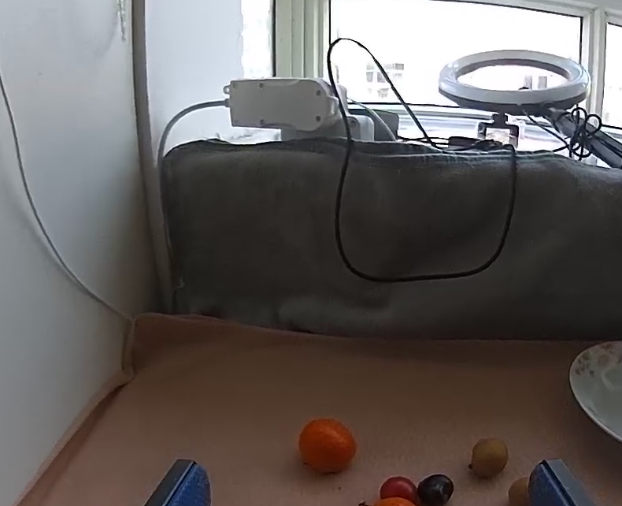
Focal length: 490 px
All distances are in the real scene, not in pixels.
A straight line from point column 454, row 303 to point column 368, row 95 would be 88.1 centimeters long.
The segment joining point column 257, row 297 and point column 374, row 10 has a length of 92.4 centimeters.
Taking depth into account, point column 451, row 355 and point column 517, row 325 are 7.1 centimeters apart.
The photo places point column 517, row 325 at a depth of 42.8 centimeters.
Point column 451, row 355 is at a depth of 44.5 centimeters.
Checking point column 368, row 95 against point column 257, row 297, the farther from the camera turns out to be point column 368, row 95.
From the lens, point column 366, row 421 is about 37.3 centimeters away.
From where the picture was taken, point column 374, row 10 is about 111.3 centimeters away.
